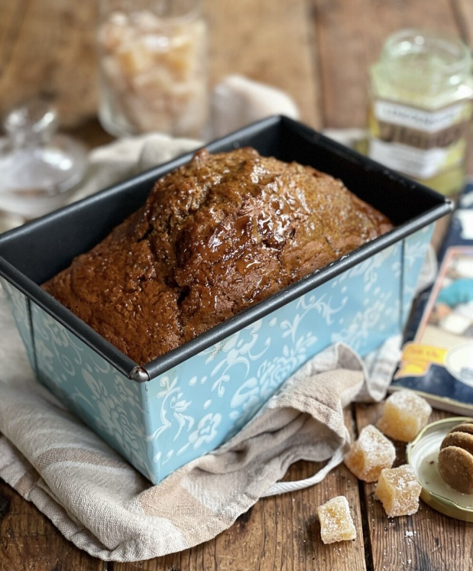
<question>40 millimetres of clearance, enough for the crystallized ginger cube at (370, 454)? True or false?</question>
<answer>True.</answer>
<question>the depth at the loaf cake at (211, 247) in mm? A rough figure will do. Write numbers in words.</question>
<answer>Six hundred fourteen millimetres.</answer>
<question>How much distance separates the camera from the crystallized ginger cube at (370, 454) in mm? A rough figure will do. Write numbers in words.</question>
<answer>Six hundred twenty-two millimetres.</answer>
